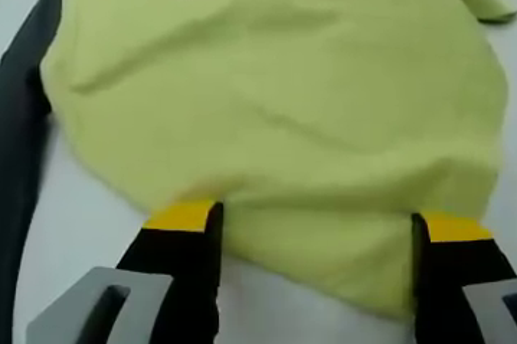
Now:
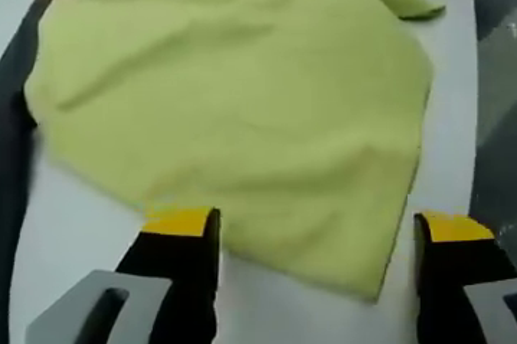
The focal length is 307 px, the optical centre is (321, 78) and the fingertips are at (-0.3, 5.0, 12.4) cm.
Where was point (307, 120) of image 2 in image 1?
[371, 131]
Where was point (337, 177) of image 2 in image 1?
[403, 202]
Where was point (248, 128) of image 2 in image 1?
[299, 135]
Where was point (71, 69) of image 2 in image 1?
[94, 46]
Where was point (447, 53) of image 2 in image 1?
out of view
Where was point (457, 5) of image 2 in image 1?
out of view
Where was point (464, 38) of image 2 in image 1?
out of view
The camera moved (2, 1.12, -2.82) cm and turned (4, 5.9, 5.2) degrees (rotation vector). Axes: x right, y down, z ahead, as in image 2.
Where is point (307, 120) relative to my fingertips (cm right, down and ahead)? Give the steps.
Match in image 1: (371, 131)
Lens distortion: small
Corrected for the turn = (371, 131) rotated by (-4, -5.9, -5.2) degrees = (345, 149)
Shift in x = 345 - 307 = 38 px
Pixels from centre = 345 - 321 = 24 px
Depth = (focal length * move right - pixels from centre * move ahead) / shift = (307 * 2 - 24 * (-2.82)) / 38 = (614 - (-67.68)) / 38 = 681.68 / 38 = 17.9 cm
Right of the camera = (x - centre x) * depth / focal length = (307 - 321) * 17.9 / 307 = -0.8 cm
Down from the camera = (y - centre y) * depth / focal length = (120 - 78) * 17.9 / 307 = 2.4 cm
From the fingertips = (right, down, depth) - fingertips = (-0.8, 2.4, 17.9) - (-0.3, 5.0, 12.4) = (-0.5, -2.6, 5.5) cm
Between the fingers? no
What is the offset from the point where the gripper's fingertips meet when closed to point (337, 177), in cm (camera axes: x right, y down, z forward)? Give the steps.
Match in image 1: (403, 202)
Lens distortion: too large to triangulate
Estimated depth ≈ 15.2 cm
Right of the camera ≈ 0.8 cm
Down from the camera ≈ 5.1 cm
From the fingertips = (right, down, depth) - fingertips = (0.8, 5.1, 15.2) - (-0.3, 5.0, 12.4) = (1.1, 0.1, 2.8) cm
Between the fingers? no
